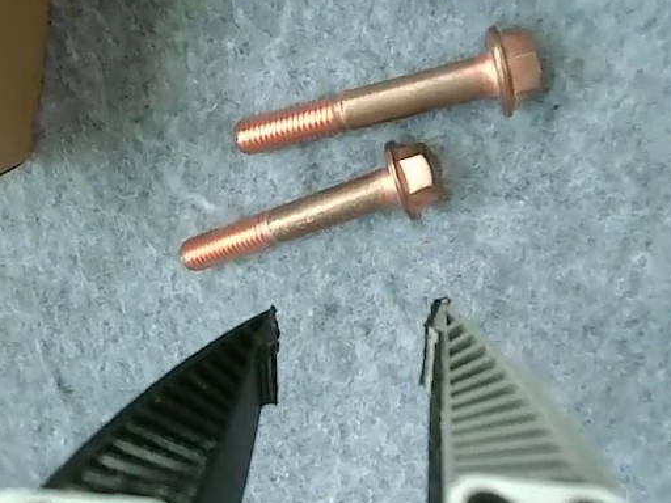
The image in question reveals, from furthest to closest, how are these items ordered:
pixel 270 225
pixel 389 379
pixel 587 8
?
pixel 389 379, pixel 270 225, pixel 587 8

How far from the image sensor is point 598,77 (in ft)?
0.463

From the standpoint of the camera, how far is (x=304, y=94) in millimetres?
151

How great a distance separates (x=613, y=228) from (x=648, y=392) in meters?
0.052

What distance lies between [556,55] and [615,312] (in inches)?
2.78

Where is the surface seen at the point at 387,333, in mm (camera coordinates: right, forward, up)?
(15, 175, -24)

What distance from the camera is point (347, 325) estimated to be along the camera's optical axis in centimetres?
17.6

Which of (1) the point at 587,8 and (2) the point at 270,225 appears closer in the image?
(1) the point at 587,8

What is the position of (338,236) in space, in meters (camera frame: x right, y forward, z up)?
(0.001, 0.165, 0.004)

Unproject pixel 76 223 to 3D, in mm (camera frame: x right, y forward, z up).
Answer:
(-77, 174, 8)

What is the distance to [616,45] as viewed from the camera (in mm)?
138

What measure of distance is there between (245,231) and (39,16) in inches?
2.91

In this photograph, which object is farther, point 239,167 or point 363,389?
point 363,389

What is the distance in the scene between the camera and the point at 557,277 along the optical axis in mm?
162

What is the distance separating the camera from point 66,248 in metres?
0.178

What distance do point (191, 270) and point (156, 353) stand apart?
0.035 meters

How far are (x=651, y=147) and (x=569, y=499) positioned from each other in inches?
3.97

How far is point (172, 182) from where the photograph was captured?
0.539ft

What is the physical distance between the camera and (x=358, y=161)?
156mm

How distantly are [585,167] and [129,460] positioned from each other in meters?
0.123

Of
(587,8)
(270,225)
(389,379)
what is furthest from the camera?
(389,379)

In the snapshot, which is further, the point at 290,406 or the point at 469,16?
the point at 290,406

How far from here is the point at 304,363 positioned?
0.184 m
